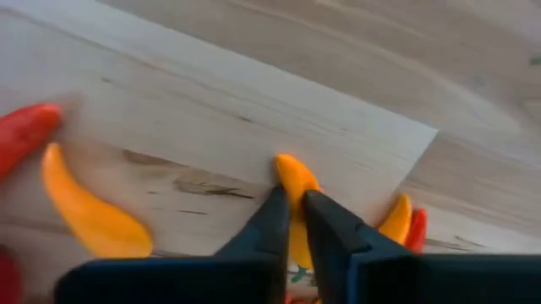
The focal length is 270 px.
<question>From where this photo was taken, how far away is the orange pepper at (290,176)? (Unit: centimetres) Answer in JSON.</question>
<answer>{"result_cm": 10}</answer>
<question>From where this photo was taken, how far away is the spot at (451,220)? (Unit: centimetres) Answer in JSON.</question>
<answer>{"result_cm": 12}</answer>
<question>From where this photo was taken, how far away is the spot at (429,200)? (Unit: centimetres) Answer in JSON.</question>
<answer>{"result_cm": 12}</answer>
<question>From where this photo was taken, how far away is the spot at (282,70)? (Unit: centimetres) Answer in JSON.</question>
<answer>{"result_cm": 9}</answer>
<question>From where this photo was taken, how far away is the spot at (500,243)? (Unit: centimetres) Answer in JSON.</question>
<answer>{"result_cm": 13}</answer>
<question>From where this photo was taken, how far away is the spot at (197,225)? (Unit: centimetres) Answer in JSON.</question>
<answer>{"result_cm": 11}</answer>
